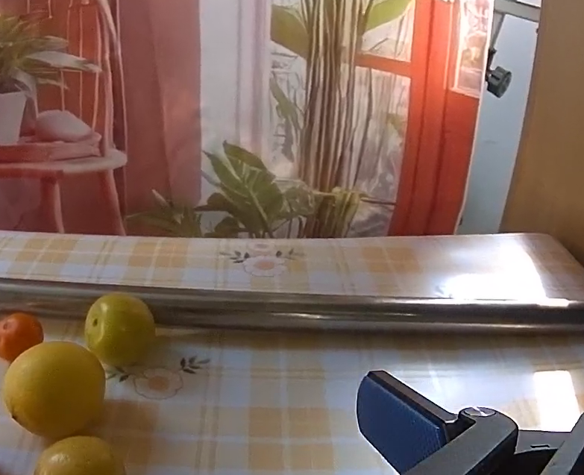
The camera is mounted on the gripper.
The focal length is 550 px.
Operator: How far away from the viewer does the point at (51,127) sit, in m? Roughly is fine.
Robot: The camera is 0.75 meters from the point at (51,127).
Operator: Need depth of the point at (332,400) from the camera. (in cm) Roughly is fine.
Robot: Close to 34 centimeters.
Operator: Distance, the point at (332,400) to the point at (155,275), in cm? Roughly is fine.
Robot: My estimate is 19 centimeters.
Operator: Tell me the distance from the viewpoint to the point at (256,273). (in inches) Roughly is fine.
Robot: The depth is 18 inches.
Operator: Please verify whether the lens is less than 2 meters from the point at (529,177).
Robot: Yes
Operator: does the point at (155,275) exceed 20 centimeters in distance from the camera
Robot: Yes
